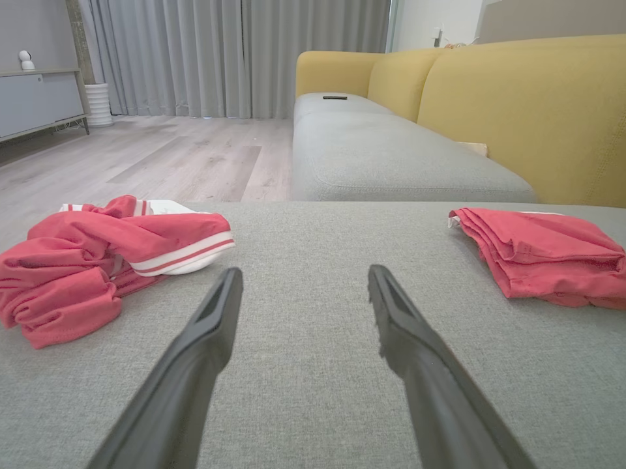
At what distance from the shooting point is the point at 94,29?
3215 mm

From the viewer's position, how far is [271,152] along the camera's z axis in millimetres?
2312

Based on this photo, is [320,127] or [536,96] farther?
[320,127]

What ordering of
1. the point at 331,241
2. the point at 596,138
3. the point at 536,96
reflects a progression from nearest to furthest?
the point at 331,241 < the point at 596,138 < the point at 536,96

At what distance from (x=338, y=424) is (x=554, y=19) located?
1634 mm

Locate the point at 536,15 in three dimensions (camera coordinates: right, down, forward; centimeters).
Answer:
(90.8, -89.1, 130.2)

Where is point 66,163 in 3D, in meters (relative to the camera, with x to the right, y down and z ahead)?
(-1.510, -0.437, 1.890)

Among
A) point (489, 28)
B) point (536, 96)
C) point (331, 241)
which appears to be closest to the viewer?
point (331, 241)

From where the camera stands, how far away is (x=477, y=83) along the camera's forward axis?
1149 mm

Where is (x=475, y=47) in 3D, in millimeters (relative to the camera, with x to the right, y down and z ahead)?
(638, -737, 1271)

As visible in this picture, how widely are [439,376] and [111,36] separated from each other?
4414 mm

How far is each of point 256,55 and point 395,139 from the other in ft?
10.171

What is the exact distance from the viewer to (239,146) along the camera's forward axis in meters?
2.461

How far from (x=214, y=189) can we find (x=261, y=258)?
137.2cm

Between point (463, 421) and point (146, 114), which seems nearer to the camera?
point (463, 421)

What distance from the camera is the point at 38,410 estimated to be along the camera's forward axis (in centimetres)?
18.9

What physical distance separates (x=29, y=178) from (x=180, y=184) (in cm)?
85.4

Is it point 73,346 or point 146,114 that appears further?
point 146,114

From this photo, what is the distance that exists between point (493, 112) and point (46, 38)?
343.1 centimetres

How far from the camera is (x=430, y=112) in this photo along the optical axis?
5.090ft

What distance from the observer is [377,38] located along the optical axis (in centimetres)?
348.8

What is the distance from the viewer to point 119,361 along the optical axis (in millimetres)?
222

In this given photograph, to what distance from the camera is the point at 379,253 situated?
1.165 feet
